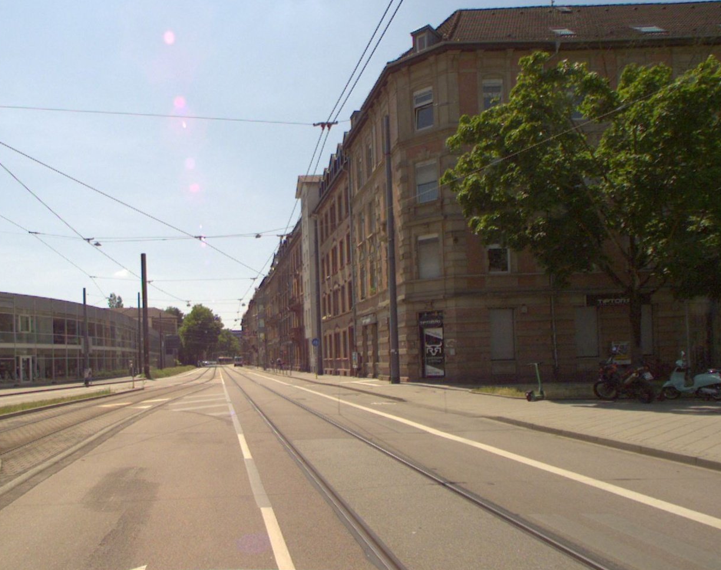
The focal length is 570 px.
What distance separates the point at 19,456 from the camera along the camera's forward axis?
815cm

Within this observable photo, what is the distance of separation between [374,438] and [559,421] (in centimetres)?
431

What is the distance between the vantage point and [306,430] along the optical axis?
12.0 metres

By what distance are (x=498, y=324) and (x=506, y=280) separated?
1.98 metres

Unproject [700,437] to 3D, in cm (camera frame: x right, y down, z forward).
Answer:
(524, 248, 1052)

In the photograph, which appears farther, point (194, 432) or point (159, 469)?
point (194, 432)

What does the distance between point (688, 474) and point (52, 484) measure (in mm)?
7936

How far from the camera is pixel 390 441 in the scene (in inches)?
414

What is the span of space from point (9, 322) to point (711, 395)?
45619mm

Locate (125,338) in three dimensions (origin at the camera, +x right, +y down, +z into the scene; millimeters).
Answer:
(-26853, 5810, 61322)

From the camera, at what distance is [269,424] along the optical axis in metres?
13.0

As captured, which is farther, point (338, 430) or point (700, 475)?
point (338, 430)

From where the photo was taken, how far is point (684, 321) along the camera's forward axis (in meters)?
30.5

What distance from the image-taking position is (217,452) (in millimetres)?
8988

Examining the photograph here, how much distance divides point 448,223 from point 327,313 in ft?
71.5

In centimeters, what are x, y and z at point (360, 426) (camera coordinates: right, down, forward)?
(-5, 310, 1284)

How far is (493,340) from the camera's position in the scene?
28613 millimetres

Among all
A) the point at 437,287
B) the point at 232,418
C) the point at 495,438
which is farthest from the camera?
the point at 437,287

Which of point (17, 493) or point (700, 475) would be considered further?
point (700, 475)

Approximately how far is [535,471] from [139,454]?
5.82 meters

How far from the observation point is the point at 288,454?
359 inches

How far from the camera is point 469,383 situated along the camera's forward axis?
90.8 feet

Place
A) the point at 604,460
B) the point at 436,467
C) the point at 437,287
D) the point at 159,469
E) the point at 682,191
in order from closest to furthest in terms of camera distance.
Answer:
the point at 159,469 < the point at 436,467 < the point at 604,460 < the point at 682,191 < the point at 437,287
